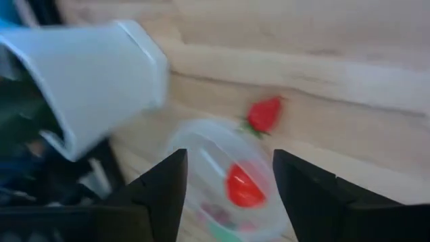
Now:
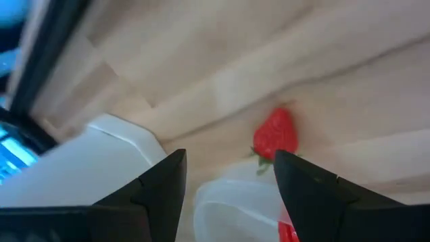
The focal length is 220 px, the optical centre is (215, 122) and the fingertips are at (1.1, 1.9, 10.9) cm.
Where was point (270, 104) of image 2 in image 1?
[271, 92]
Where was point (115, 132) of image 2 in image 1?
[140, 43]
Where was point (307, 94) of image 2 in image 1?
[298, 100]
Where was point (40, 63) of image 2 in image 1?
out of view
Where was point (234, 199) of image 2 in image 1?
[215, 138]
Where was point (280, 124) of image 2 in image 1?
[272, 108]
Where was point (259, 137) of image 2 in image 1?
[253, 110]
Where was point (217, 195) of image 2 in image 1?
[203, 131]
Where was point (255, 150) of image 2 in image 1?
[248, 118]
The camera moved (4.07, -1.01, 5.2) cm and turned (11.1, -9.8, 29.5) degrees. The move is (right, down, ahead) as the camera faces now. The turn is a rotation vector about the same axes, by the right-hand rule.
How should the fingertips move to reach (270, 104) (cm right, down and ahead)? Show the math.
Same point in image 1: (271, 92)
Lens distortion: small
Without the rotation = (271, 92) rotated by (-11.1, 9.8, -29.5) degrees = (298, 98)
Disparity in x = 298 - 270 = 28 px
Pixels from centre = 298 - 215 = 83 px
Depth = (focal length · move right - pixels from centre · move ahead) / disparity = (220 · 4.07 - 83 · 5.2) / 28 = (895.4 - 431.6) / 28 = 463.8 / 28 = 16.6 cm
Right of the camera = (x - centre x) · depth / focal length = (270 - 215) · 16.6 / 220 = 4.2 cm
Down from the camera = (y - centre y) · depth / focal length = (104 - 122) · 16.6 / 220 = -1.4 cm
From the fingertips = (right, down, depth) - fingertips = (4.2, -1.4, 16.6) - (1.1, 1.9, 10.9) = (3.1, -3.3, 5.7) cm
Between the fingers? no
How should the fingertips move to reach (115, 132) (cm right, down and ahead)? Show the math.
Same point in image 1: (140, 43)
Lens distortion: small
Without the rotation = (140, 43) rotated by (-11.1, 9.8, -29.5) degrees = (164, 123)
Disparity in x = 164 - 115 = 49 px
Pixels from centre = 164 - 215 = -51 px
Depth = (focal length · move right - pixels from centre · move ahead) / disparity = (220 · 4.07 - (-51) · 5.2) / 49 = (895.4 - (-265.2)) / 49 = 1160.6 / 49 = 23.7 cm
Right of the camera = (x - centre x) · depth / focal length = (115 - 215) · 23.7 / 220 = -10.8 cm
Down from the camera = (y - centre y) · depth / focal length = (132 - 122) · 23.7 / 220 = 1.1 cm
From the fingertips = (right, down, depth) - fingertips = (-10.8, 1.1, 23.7) - (1.1, 1.9, 10.9) = (-11.9, -0.8, 12.8) cm
Between the fingers? no
